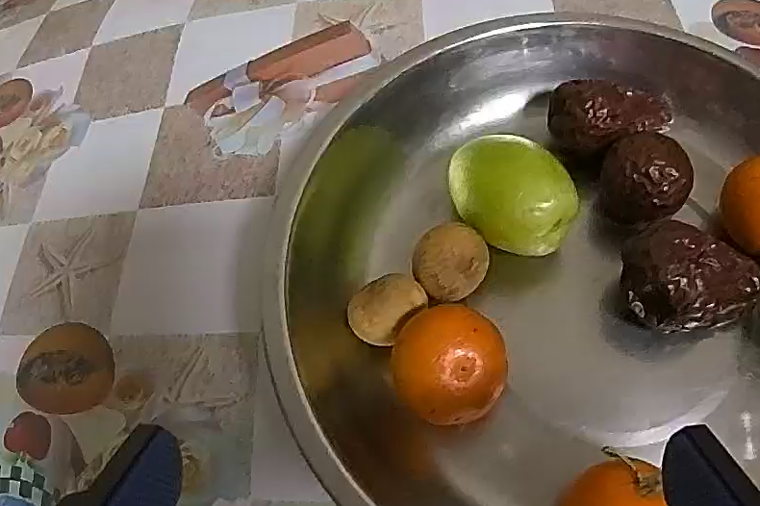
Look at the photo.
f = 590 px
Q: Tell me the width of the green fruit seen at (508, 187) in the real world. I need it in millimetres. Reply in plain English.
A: The green fruit seen at (508, 187): about 49 mm.
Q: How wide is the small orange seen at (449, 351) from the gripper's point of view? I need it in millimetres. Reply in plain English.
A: I'd put it at 35 mm.
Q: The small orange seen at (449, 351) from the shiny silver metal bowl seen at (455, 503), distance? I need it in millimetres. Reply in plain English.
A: ~48 mm
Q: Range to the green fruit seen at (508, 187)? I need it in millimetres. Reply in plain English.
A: It's about 194 mm away.
